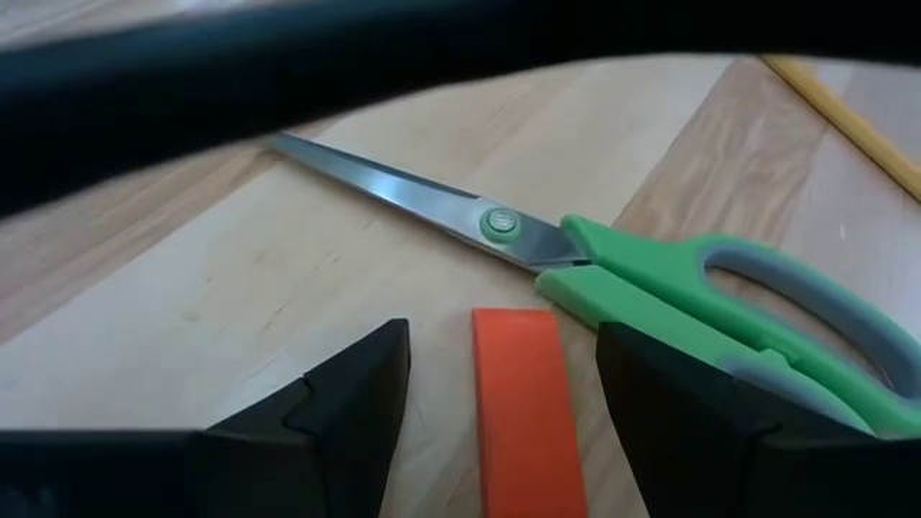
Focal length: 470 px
If the green-handled scissors were knocked directly away from the small orange-red block at (525,410), would it slide toward the right or left edge of the picture?
Answer:
Right
If the small orange-red block at (525,410) is nudged a bit to the left in the camera view, does the horizontal gap between it and the green-handled scissors shrink?
Answer:
No
If the items were listed from top to bottom as they appear in the image, would the small orange-red block at (525,410) come before the green-handled scissors?
Answer:
No
